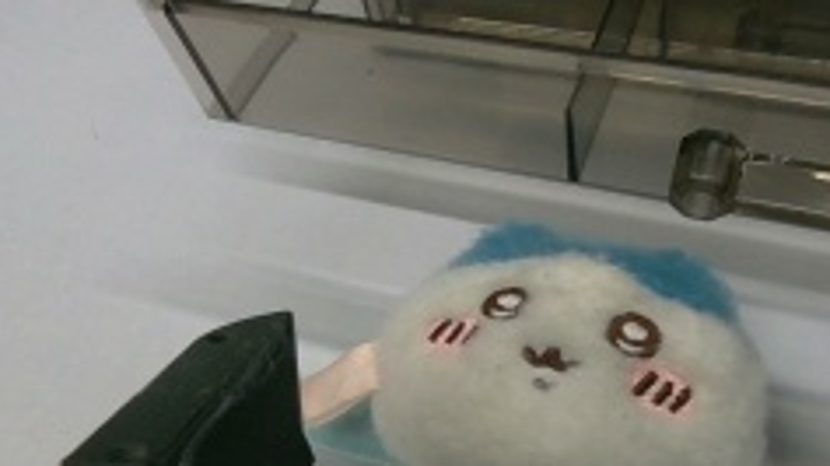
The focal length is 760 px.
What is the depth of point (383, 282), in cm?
16.9
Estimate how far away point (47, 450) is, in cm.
15.2
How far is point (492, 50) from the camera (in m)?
0.115
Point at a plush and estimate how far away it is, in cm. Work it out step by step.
Location: (569, 404)
Edge pixels: (376, 352), (766, 418)
Apparent size = √((766 − 376)² + (418 − 352)²) = 396 px
True size ≈ 6.3 cm
Distance = focal length × true size / apparent size = 760 × 6.3 / 396 = 12.1 cm
